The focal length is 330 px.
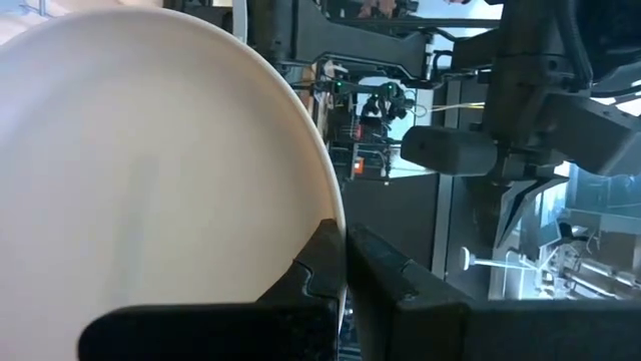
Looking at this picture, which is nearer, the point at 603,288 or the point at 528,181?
the point at 528,181

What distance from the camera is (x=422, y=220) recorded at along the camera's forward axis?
372.4 centimetres

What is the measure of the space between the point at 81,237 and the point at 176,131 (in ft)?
0.190

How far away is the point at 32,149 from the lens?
0.399ft

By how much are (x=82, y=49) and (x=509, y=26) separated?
26.5cm

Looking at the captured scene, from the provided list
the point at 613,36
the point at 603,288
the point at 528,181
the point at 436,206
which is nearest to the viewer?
the point at 613,36

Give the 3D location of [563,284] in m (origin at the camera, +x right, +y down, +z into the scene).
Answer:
(2.042, 0.893, 2.687)

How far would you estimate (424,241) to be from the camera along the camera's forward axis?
12.306 feet

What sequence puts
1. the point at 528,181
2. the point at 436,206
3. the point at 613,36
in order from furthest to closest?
the point at 436,206
the point at 528,181
the point at 613,36

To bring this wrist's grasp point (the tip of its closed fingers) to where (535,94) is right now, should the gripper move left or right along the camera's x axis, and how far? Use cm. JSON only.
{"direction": "right", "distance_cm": 14.4}

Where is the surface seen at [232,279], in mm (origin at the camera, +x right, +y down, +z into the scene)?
(-34, 40, 127)

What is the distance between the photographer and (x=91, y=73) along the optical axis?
0.389 feet

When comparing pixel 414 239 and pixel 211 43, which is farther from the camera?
pixel 414 239

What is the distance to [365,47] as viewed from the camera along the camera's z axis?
423 mm

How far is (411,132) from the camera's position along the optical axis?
0.809 feet

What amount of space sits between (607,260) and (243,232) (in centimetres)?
300.0

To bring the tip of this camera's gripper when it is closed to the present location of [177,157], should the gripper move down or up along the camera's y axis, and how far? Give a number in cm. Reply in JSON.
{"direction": "up", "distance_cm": 2.6}

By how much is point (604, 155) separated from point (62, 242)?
0.293 meters

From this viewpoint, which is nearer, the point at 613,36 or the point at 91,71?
the point at 91,71

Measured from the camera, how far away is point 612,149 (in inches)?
7.82

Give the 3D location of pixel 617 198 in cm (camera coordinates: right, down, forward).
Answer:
(178.9, 12.5, 192.9)

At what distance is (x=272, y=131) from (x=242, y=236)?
0.042 m

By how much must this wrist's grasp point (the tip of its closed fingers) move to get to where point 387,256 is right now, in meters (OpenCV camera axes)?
(0.006, 0.000, -0.032)

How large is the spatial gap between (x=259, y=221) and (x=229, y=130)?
3.6 cm

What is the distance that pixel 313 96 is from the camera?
63.81 inches

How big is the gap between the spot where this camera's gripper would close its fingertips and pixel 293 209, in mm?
25

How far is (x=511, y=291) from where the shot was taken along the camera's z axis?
351.4 cm
